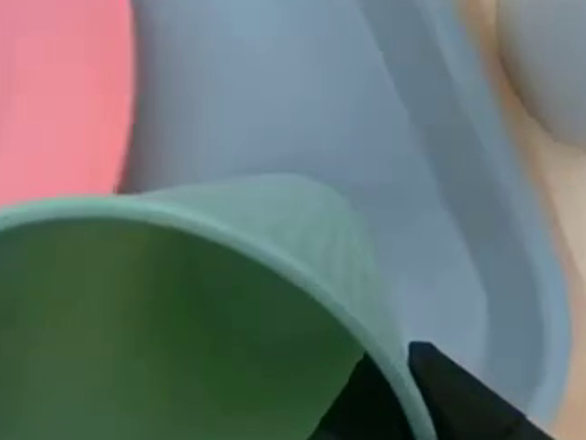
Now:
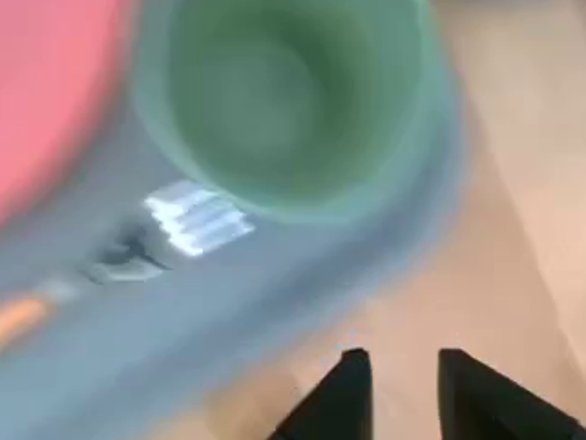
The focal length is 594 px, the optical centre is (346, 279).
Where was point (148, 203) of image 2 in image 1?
hidden
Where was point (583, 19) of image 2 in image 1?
out of view
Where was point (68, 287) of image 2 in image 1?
out of view
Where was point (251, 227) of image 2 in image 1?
out of view
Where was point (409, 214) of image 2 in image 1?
out of view
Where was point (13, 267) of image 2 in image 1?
out of view
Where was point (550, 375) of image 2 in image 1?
out of view
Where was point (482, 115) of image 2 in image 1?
out of view
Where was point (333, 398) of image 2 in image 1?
on the gripper
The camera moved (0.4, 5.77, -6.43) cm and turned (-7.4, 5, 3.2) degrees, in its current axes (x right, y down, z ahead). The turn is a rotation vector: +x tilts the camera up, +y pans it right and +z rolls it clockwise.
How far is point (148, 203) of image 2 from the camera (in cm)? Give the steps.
Match in image 1: hidden, so can't triangulate
Depth by eye ≈ 25.3 cm
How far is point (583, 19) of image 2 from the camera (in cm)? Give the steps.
Match in image 1: out of view, so can't triangulate
Depth by eye ≈ 28.9 cm
